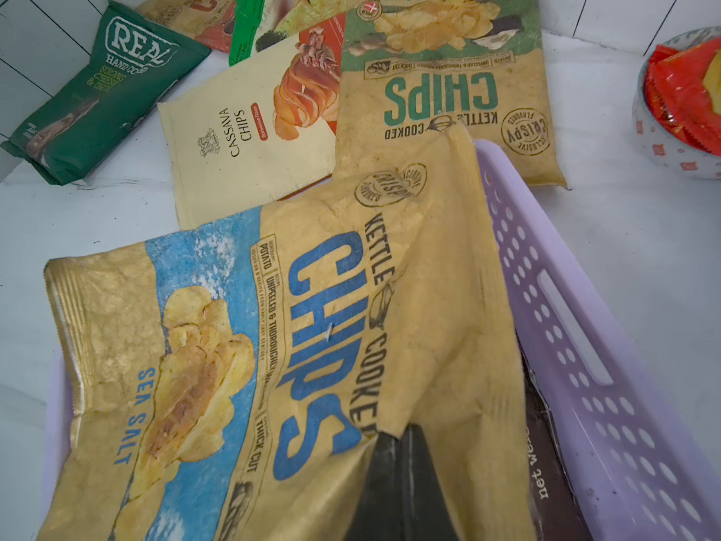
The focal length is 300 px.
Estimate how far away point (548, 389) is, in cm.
22.0
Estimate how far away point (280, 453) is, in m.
0.105
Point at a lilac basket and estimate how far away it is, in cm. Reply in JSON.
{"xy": [651, 492], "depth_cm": 16.6}
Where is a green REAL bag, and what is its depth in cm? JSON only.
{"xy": [143, 55], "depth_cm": 45.8}
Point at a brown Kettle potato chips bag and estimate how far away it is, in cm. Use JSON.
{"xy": [444, 62], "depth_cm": 31.3}
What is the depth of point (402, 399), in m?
0.081
